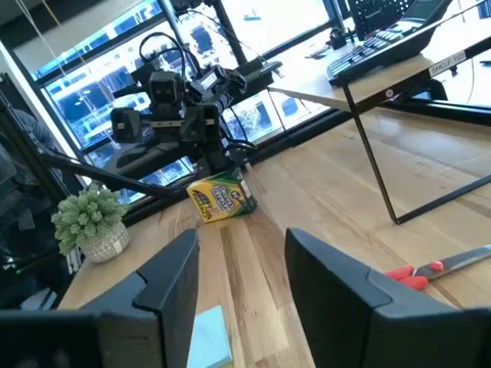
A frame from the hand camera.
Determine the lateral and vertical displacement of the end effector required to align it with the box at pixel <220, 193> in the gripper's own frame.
The gripper should go 0.006 m left and 0.153 m down.
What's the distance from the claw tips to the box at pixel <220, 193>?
0.450 m in a straight line.
